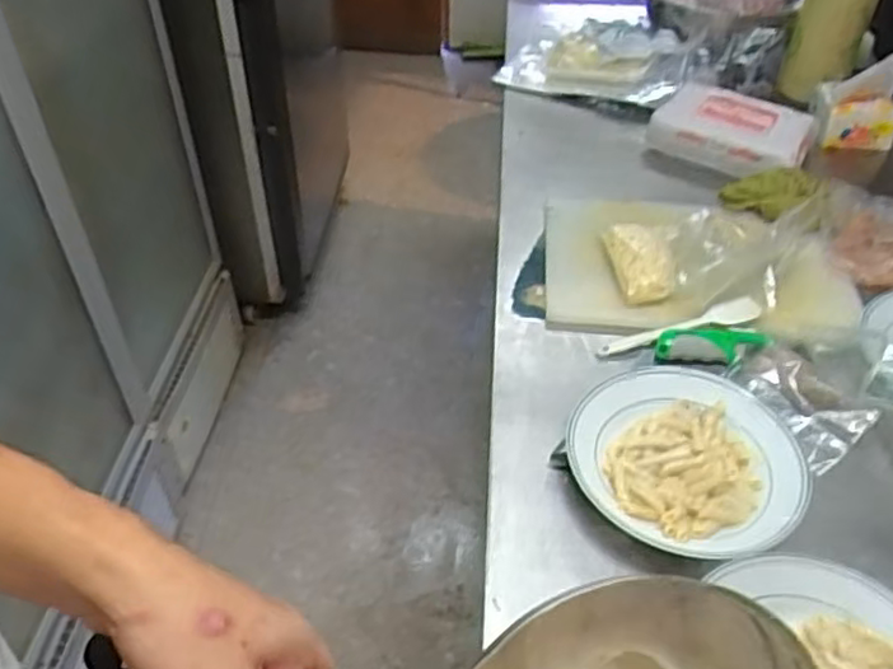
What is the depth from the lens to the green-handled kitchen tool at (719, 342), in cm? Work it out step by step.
Edges: (656, 341), (764, 346)
Physical span parallel to the image plane ≈ 12.2 cm
Apparent span = √((764 - 656)² + (346 - 341)²) = 108 px
Focal length ≈ 800 px
Depth = focal length · physical span / apparent span = 800 · 12.2 / 108 = 90.4 cm
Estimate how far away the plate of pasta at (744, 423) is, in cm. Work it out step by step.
Edges: (567, 465), (808, 467)
Physical span parallel to the image plane ≈ 23.6 cm
Apparent span = √((808 - 567)² + (467 - 465)²) = 241 px
Depth = focal length · physical span / apparent span = 800 · 23.6 / 241 = 78.3 cm
